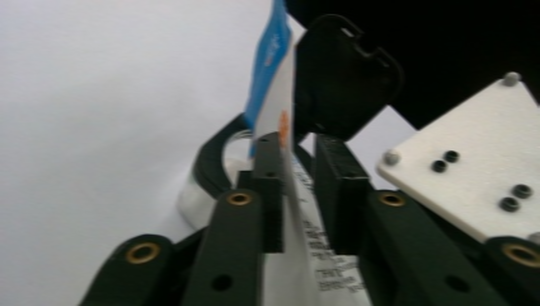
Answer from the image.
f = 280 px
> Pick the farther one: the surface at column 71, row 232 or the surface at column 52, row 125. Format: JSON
{"result": "surface at column 52, row 125"}
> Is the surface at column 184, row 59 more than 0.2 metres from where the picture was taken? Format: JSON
{"result": true}
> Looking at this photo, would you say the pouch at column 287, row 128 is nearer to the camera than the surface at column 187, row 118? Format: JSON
{"result": true}
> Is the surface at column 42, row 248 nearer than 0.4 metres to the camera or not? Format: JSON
{"result": true}
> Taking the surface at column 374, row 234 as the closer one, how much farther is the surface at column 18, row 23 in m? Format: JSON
{"result_m": 0.18}
